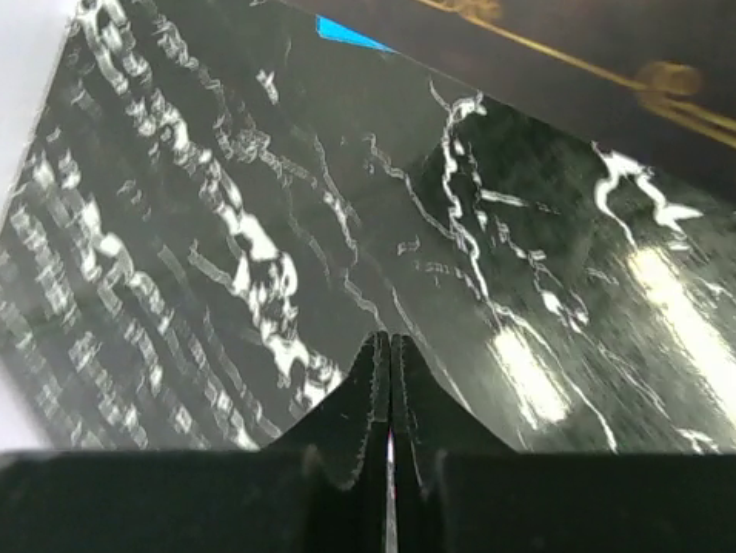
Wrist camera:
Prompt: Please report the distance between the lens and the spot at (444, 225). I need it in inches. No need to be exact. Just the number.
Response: 10

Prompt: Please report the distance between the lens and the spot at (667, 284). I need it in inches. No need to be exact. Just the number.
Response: 8

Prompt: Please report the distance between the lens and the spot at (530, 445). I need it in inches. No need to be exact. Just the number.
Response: 10

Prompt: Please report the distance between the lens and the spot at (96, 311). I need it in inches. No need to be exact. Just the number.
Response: 19

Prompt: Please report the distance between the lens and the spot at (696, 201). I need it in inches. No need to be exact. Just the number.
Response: 7

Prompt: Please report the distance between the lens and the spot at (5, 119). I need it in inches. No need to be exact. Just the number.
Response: 17

